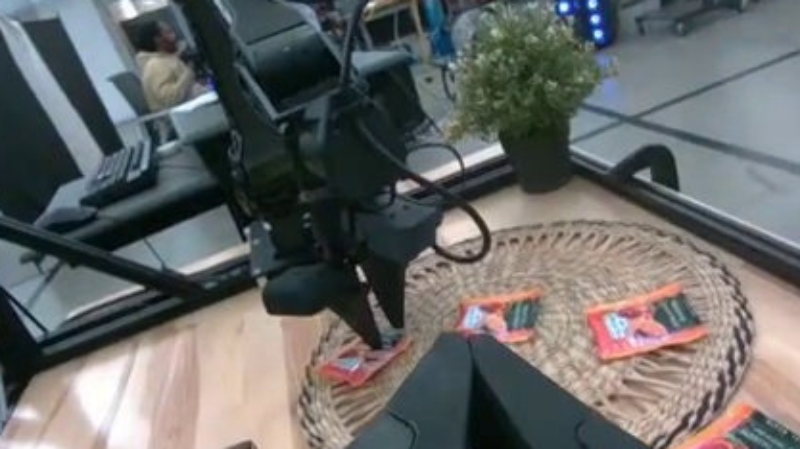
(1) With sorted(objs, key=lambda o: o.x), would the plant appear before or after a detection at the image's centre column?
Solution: after
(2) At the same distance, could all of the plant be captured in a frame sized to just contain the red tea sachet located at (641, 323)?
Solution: no
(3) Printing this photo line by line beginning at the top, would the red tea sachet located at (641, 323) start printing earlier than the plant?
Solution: no
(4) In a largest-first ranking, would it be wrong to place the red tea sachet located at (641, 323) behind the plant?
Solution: no
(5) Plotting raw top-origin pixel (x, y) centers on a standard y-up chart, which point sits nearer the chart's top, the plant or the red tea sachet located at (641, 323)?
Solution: the red tea sachet
